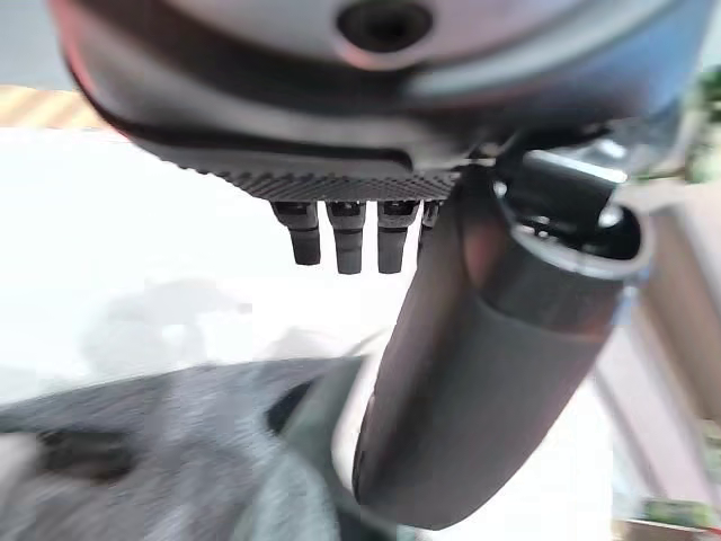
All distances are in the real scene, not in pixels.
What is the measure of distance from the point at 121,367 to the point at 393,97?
642 millimetres

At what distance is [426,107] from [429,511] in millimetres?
100

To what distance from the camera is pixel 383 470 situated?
96 millimetres

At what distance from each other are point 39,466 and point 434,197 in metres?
0.609

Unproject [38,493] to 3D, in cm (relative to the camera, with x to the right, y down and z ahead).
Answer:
(-42.7, 26.1, 42.5)

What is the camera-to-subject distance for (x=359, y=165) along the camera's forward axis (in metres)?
0.063

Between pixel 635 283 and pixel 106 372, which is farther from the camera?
pixel 106 372

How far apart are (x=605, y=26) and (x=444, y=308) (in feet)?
0.147

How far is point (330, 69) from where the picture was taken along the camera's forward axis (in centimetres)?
4.5

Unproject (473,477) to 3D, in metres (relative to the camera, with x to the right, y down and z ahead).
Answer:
(0.023, 0.046, 0.082)

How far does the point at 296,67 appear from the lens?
0.146 ft

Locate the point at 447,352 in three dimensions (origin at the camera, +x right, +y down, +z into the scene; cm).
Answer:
(1.4, 1.3, 6.7)

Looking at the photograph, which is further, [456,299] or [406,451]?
[406,451]

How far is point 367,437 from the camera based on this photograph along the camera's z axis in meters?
0.103

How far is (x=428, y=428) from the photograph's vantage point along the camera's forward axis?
79 millimetres

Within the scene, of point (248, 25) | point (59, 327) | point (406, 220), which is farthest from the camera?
point (59, 327)

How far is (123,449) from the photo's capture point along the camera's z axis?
464 millimetres

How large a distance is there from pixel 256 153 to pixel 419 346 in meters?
0.049

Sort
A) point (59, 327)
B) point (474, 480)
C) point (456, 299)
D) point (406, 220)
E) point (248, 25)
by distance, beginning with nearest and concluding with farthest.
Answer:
point (248, 25), point (456, 299), point (474, 480), point (406, 220), point (59, 327)

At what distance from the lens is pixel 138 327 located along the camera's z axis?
55.7 centimetres

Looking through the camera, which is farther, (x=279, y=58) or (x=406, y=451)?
(x=406, y=451)

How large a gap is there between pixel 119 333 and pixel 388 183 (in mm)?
626

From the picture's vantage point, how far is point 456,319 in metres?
0.062
